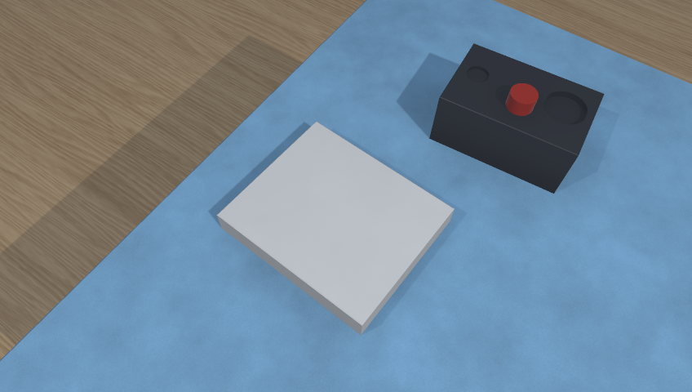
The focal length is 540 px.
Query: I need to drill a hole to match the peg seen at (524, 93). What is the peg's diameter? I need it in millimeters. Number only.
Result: 21
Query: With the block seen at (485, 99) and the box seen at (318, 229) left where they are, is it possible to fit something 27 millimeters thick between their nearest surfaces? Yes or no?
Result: yes
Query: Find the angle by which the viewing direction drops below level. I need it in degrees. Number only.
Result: 58
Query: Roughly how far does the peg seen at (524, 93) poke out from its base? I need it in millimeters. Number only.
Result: 13
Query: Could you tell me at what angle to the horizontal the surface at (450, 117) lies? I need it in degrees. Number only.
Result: 90
